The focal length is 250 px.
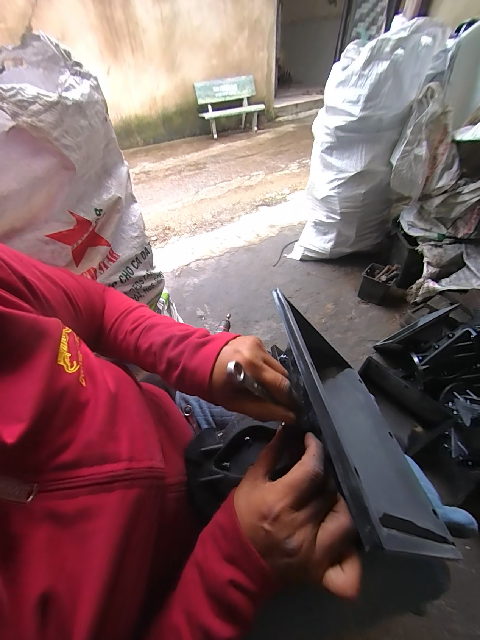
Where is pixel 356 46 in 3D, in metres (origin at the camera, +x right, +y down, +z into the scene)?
(0.491, -1.148, 1.041)

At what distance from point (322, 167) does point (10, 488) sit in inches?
56.01

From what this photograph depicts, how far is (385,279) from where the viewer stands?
3.677 feet

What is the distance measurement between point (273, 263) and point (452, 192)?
819 mm

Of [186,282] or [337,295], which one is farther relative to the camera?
[186,282]

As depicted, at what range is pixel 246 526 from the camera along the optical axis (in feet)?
0.664

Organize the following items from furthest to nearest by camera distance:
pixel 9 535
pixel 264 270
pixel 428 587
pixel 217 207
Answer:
pixel 217 207
pixel 264 270
pixel 428 587
pixel 9 535

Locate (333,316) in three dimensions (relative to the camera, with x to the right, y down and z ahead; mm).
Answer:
(434, -18, 1151)

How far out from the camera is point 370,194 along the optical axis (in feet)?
3.735

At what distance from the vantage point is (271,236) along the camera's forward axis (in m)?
1.683

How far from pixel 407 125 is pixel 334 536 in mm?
1356

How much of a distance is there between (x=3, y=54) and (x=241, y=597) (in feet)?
2.678

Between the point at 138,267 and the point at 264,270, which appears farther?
the point at 264,270

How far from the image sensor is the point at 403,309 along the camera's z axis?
1156 millimetres

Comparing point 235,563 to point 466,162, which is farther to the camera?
point 466,162

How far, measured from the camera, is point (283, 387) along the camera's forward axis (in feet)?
0.753

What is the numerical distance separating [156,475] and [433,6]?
2.291m

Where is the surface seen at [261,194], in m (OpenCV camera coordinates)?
(0.222, -1.327, 2.621)

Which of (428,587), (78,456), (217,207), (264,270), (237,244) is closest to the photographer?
(78,456)

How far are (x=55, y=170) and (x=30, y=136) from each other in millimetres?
42

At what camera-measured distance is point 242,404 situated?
9.32 inches

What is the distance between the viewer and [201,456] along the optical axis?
0.343 metres

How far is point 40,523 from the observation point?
15.6 cm
